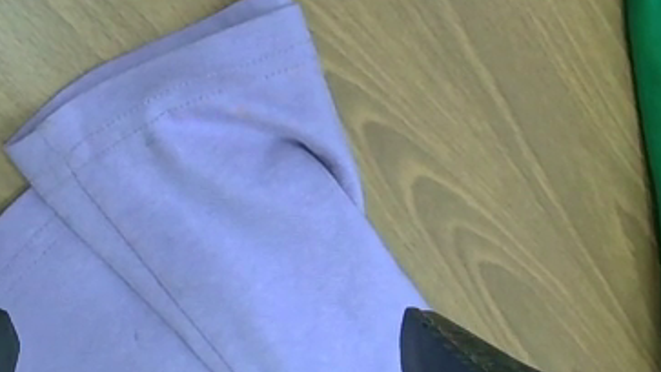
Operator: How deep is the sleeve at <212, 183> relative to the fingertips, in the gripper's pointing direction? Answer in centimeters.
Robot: 10.2cm more.
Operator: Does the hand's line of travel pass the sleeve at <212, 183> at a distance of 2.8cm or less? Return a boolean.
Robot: False
